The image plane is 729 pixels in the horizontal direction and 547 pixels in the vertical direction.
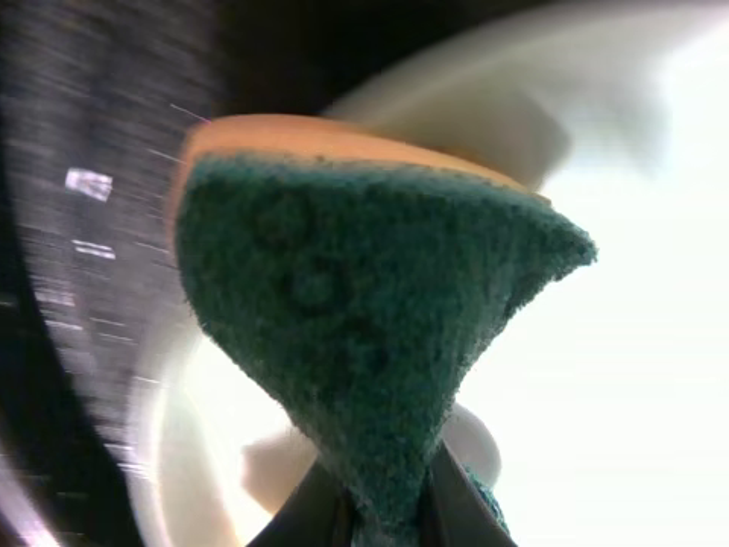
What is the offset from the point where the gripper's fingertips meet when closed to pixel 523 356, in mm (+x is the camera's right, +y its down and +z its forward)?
(33, -15, 14)

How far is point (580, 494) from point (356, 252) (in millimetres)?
97

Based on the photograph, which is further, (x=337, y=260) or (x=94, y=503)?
(x=94, y=503)

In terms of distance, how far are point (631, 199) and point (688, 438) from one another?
64mm

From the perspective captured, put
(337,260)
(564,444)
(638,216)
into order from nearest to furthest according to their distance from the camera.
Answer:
(337,260), (638,216), (564,444)

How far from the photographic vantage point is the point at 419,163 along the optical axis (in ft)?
0.257

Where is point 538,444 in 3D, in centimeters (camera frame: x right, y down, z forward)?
(4.3, 4.2, 11.9)

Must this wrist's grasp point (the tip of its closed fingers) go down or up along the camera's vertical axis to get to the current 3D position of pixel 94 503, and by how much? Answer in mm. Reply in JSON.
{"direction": "down", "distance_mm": 22}

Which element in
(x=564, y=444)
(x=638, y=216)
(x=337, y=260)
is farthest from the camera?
(x=564, y=444)

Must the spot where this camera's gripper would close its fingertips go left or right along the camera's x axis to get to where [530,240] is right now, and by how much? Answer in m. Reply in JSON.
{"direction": "right", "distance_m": 0.024}

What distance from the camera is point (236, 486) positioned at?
12.0cm

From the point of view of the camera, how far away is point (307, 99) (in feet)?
0.295

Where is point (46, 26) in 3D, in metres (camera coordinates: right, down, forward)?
(-0.052, -0.041, 0.083)

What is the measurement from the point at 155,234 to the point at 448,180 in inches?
2.34

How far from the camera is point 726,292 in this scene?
10.2 cm

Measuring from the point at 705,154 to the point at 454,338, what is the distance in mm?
63

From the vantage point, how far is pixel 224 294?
8.3cm

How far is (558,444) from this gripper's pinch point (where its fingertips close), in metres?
0.051

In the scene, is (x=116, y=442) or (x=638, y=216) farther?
(x=116, y=442)

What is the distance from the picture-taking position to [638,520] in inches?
4.98

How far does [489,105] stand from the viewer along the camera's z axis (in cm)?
9.1

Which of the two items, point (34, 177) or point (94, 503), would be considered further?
point (94, 503)

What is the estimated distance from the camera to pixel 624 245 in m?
0.099

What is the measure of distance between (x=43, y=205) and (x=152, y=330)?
32mm

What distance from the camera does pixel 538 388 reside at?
0.113 meters

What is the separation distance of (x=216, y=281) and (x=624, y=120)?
3.13 inches

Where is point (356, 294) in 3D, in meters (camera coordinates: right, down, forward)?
(-0.001, 0.003, 0.075)
